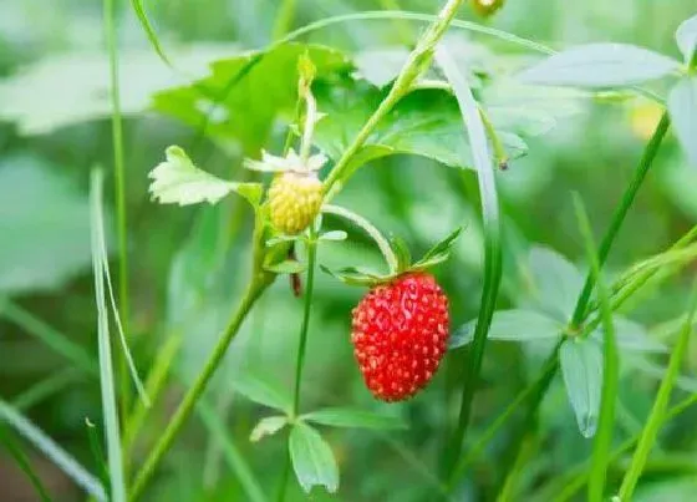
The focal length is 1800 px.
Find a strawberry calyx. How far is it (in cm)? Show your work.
Position in the image: (401, 263)
Edges: (336, 278), (461, 232)
Size in the image = sqrt((461 - 336)^2 + (278 - 232)^2) = 133 px
Physical size ≈ 1.6 cm
Depth = focal length * physical size / size in the image = 1800 * 1.6 / 133 = 21.7 cm
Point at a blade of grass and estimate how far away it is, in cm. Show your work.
Position in the image: (488, 241)
Edges: (443, 46), (451, 472)
Size in the image = sqrt((451 - 443)^2 + (472 - 46)^2) = 426 px
Physical size ≈ 5.1 cm
Depth = focal length * physical size / size in the image = 1800 * 5.1 / 426 = 21.5 cm
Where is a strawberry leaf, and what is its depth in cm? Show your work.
Position in the image: (193, 182)
Edges: (148, 175), (260, 196)
Size in the image = sqrt((260 - 148)^2 + (196 - 175)^2) = 114 px
Physical size ≈ 1.4 cm
Depth = focal length * physical size / size in the image = 1800 * 1.4 / 114 = 22.1 cm
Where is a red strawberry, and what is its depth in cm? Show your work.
Position in the image: (401, 335)
Edges: (383, 400), (417, 272)
Size in the image = sqrt((417 - 383)^2 + (400 - 272)^2) = 132 px
Physical size ≈ 1.6 cm
Depth = focal length * physical size / size in the image = 1800 * 1.6 / 132 = 21.8 cm
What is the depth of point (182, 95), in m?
0.289
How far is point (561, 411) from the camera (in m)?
0.298
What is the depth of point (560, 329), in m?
0.233
